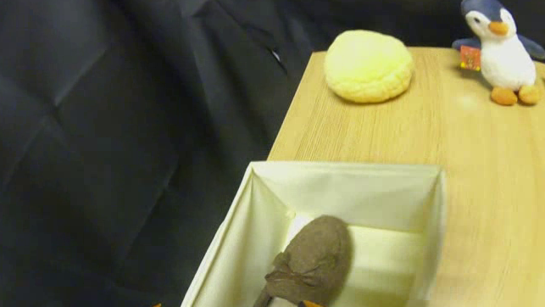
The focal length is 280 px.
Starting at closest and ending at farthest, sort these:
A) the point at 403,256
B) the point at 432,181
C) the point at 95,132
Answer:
the point at 432,181 → the point at 403,256 → the point at 95,132

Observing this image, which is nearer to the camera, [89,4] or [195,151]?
[89,4]

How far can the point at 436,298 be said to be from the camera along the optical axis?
252mm

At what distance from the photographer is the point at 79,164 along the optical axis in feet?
1.663

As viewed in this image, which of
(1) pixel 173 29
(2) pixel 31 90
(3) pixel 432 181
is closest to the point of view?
(3) pixel 432 181

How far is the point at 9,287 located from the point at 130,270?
1.091 feet

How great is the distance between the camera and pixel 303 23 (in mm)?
784

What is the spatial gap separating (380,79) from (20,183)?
2.344ft

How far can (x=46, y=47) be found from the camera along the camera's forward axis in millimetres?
426

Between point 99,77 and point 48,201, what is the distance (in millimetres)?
347

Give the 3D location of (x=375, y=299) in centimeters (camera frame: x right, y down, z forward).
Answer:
(14.3, 20.6, 29.6)

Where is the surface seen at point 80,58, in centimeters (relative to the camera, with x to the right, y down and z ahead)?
(-42.2, -27.9, 50.1)

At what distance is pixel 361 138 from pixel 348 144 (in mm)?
26

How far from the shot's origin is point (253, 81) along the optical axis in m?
0.901

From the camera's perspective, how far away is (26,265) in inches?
14.26

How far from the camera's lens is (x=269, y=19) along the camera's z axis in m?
0.792

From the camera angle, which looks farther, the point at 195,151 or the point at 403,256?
the point at 195,151

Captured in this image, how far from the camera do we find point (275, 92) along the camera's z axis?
3.126 feet

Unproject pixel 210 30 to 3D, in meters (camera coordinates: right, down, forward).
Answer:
(-0.168, -0.439, 0.759)

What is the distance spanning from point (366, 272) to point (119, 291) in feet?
1.986

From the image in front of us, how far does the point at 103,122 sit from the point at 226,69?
1.398 feet

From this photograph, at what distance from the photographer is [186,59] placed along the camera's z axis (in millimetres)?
762
